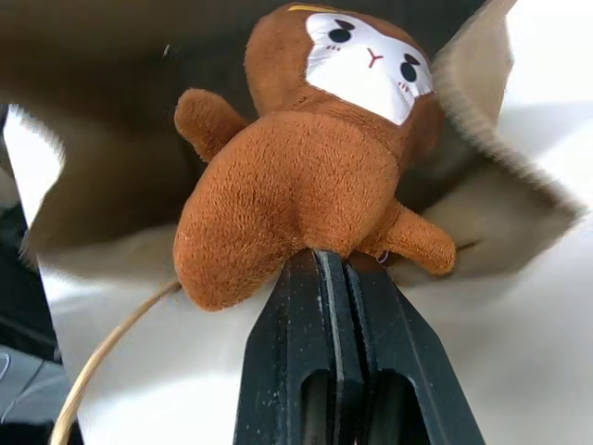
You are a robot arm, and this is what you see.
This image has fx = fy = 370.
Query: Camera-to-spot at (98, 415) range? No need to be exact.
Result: 20 centimeters
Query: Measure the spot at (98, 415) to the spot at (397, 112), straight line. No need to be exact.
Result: 22 centimeters
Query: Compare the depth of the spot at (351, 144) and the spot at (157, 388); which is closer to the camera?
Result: the spot at (351, 144)
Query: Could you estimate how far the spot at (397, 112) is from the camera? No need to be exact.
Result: 12 centimeters
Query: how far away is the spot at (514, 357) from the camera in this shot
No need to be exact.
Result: 15 centimeters
